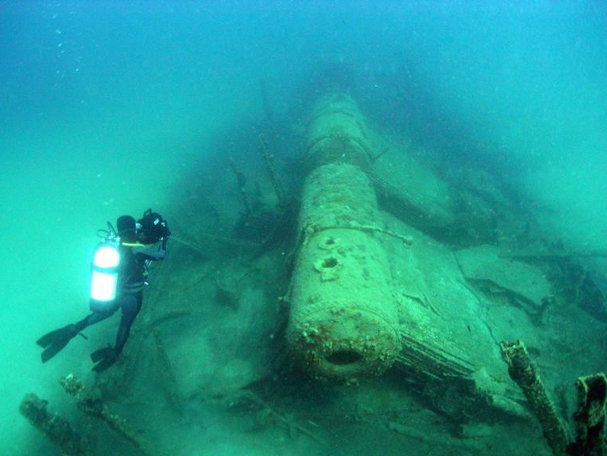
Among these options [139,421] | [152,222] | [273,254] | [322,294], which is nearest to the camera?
[322,294]

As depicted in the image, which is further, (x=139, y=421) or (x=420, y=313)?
(x=139, y=421)

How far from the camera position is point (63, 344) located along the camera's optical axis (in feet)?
16.3

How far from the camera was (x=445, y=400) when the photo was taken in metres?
4.66

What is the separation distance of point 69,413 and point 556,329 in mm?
10092

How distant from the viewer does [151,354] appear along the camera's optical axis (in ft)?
21.1

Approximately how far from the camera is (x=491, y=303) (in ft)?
21.4

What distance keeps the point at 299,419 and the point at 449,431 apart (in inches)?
87.0

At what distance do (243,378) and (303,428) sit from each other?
1213 mm

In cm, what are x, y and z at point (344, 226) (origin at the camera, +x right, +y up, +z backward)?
(60, 3, -475)

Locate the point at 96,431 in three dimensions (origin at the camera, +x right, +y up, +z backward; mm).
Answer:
(-3604, -3550, -5651)

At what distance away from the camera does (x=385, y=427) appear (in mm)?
4847

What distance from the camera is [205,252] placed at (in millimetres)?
8432

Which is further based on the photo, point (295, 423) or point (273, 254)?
point (273, 254)

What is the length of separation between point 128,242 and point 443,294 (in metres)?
5.30

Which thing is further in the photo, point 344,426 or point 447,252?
point 447,252

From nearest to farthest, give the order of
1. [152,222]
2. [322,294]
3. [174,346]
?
[322,294]
[152,222]
[174,346]

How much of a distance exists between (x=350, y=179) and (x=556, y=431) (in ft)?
15.3

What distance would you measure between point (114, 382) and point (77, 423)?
3.66 ft

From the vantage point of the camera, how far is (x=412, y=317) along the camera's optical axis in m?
4.36

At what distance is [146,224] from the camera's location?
14.8 feet

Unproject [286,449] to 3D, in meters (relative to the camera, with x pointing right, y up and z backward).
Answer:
(-0.25, -3.29, -4.81)

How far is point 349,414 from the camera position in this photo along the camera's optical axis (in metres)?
4.99
